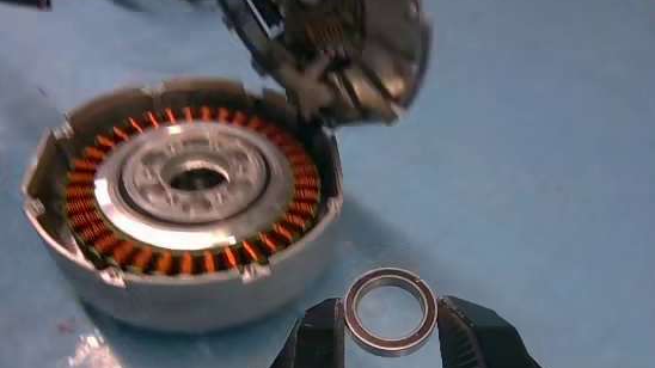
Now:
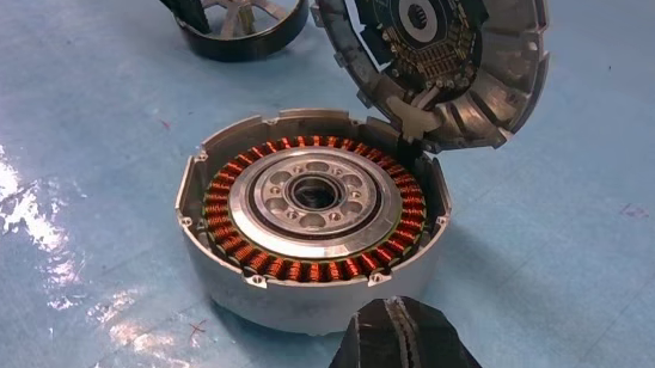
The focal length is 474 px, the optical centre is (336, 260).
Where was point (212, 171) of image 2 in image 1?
[79, 147]
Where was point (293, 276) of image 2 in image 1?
[161, 269]
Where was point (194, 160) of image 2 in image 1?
[54, 136]
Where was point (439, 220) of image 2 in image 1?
[330, 203]
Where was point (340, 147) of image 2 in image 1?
[231, 121]
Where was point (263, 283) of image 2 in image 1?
[120, 279]
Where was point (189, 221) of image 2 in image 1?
[41, 208]
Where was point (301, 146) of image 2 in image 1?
[188, 119]
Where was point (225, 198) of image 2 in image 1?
[90, 180]
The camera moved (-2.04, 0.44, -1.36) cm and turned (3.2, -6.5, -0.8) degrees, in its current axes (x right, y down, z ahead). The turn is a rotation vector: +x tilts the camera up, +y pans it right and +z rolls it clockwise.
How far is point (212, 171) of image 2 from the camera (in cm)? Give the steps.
Same point in image 1: (79, 147)
Lens distortion: small
Without the rotation = (79, 147) rotated by (-3.2, 6.5, 0.8) degrees = (149, 177)
Shift in x = 149 - 212 = -63 px
Pixels from centre = 149 - 336 = -187 px
Depth = (focal length * move right - pixels from centre * move ahead) / shift = (474 * (-2.04) - (-187) * (-1.36)) / (-63) = (-966.96 - 254.32) / (-63) = -1221.28 / (-63) = 19.4 cm
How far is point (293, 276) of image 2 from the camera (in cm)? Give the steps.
Same point in image 1: (161, 269)
Lens distortion: small
Without the rotation = (161, 269) rotated by (-3.2, 6.5, 0.8) degrees = (219, 293)
Shift in x = 219 - 293 = -74 px
Pixels from centre = 219 - 336 = -117 px
Depth = (focal length * move right - pixels from centre * move ahead) / shift = (474 * (-2.04) - (-117) * (-1.36)) / (-74) = (-966.96 - 159.12) / (-74) = -1126.08 / (-74) = 15.2 cm
